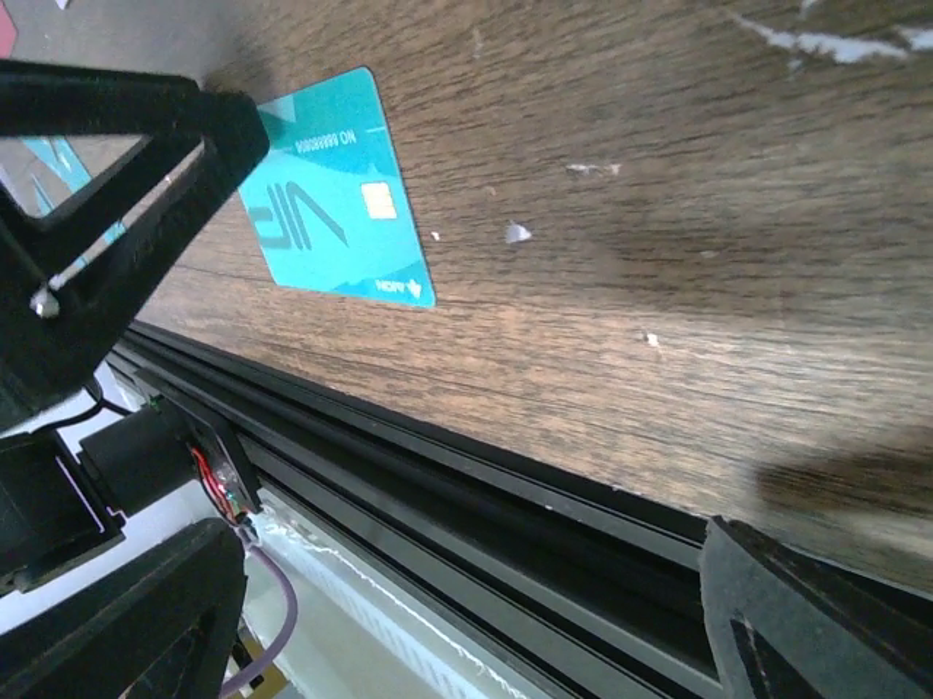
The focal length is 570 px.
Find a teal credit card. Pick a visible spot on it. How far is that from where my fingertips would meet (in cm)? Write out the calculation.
Where the fingertips would meet: at (473, 554), depth ~ 9.5 cm
Teal credit card: at (325, 200), depth ~ 14.9 cm
Ahead = object depth - fingertip depth = 14.9 - 9.5 = 5.4 cm
Right of the fingertips ~ -3.8 cm
Down from the fingertips ~ -7.4 cm
Straight-line distance = sqrt(ahead**2 + right**2 + down**2) = sqrt(5.4**2 + (-3.8)**2 + (-7.4)**2) = 9.9 cm
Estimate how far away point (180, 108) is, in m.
0.125
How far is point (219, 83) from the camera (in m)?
0.161
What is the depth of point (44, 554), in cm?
32.2
